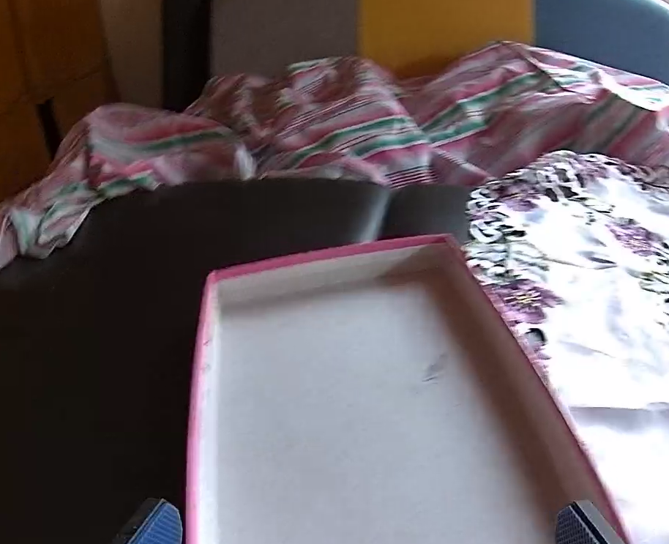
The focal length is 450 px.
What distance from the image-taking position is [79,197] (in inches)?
23.43

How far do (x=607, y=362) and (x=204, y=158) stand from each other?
597mm

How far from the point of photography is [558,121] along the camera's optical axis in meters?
0.622

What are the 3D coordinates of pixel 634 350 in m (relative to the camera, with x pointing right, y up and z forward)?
(0.223, -0.048, 0.279)

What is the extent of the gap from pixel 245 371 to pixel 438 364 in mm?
125

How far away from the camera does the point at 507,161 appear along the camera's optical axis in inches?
25.67

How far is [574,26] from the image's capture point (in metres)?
0.795

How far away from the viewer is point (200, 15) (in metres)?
1.019

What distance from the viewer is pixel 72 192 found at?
1.973 ft

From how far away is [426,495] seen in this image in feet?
0.660

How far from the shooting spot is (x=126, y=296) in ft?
1.291

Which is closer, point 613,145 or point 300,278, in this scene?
point 300,278

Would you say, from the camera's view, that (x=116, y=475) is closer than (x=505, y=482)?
No

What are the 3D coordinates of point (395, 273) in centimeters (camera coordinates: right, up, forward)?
(4.8, -0.1, 35.4)

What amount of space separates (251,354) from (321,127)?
0.498 meters

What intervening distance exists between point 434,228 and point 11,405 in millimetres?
417

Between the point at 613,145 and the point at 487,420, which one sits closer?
the point at 487,420
